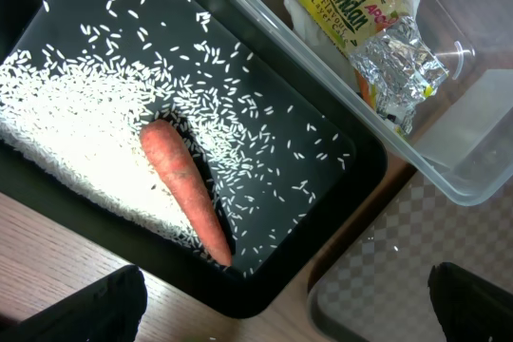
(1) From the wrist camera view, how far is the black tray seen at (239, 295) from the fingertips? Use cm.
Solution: 20.8 cm
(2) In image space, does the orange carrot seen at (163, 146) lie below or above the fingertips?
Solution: Above
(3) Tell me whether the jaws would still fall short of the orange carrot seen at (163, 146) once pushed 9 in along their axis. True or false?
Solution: False
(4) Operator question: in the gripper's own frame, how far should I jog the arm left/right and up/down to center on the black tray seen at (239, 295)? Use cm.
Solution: 4.1 cm to the left and 15.5 cm down
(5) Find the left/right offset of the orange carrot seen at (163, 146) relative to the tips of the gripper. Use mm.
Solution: 86 mm to the left
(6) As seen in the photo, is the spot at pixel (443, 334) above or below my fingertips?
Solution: Below
